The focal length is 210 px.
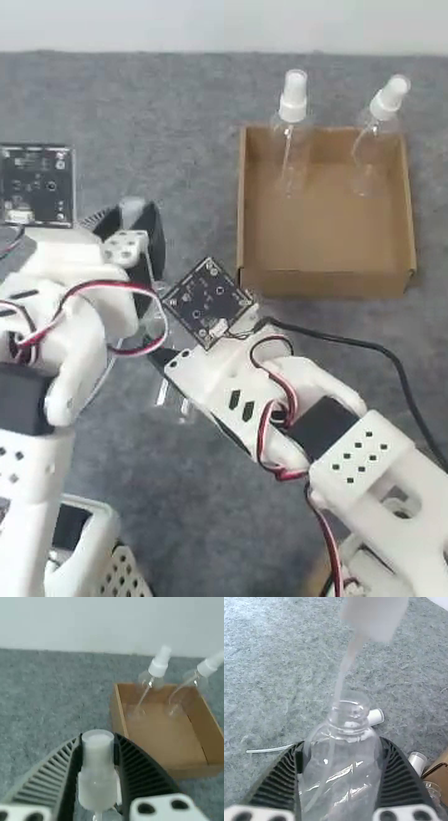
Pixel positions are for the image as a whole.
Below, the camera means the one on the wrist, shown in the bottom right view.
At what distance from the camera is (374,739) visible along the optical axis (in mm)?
125

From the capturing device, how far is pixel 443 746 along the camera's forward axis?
0.787ft

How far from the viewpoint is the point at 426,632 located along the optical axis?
1.171 ft

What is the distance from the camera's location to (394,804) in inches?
3.24

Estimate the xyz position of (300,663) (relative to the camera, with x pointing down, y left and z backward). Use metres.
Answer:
(-0.061, 0.047, -0.290)

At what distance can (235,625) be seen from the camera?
12.87 inches

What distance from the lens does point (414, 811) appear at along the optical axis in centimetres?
7.5

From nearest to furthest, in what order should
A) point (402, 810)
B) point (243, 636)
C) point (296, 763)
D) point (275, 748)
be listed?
point (402, 810) → point (296, 763) → point (275, 748) → point (243, 636)

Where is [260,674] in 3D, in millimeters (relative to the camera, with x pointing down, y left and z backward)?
(-44, 96, -278)

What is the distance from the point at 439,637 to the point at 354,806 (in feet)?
1.126

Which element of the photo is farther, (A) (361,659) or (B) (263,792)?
(A) (361,659)

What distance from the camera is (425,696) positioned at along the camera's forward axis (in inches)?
10.75

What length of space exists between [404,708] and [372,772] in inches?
6.32

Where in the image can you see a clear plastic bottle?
[340,733]

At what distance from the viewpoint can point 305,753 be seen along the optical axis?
12.0 cm

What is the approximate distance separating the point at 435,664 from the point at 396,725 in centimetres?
13.6

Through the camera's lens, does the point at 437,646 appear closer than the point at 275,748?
No

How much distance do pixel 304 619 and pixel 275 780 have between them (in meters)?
0.303
